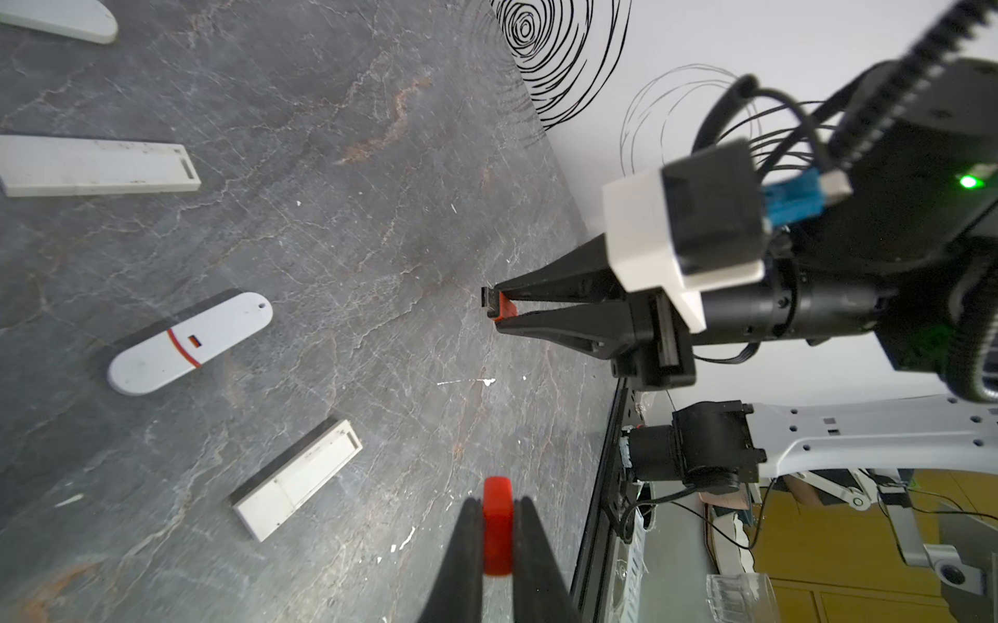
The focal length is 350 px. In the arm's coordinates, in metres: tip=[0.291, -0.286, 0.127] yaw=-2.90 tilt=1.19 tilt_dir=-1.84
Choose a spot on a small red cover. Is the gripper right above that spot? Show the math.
Small red cover: at (496, 517)
Where the gripper would land: (302, 511)
Offset right in the image ≈ -0.006 m (measured parallel to the ground, though from here the point appears right of the landing spot)
Offset up in the image ≈ -0.002 m
Image right, in the arm's axes = (cos(yaw), sin(yaw)) = (cos(-2.90), sin(-2.90)) = (-0.971, -0.239)
Image up, in the arm's axes = (-sin(yaw), cos(yaw)) = (0.239, -0.971)
Move = offset right × image right + offset up × image up = -0.006 × (-0.971, -0.239) + (-0.002) × (0.239, -0.971) = (0.005, 0.003) m
Target = tip + move = (0.291, -0.286) + (0.005, 0.003) = (0.296, -0.283) m
Distance to move = √(0.005² + 0.003²) = 0.006 m
Lined up (within 0.02 m)? 0.006 < 0.02, so yes
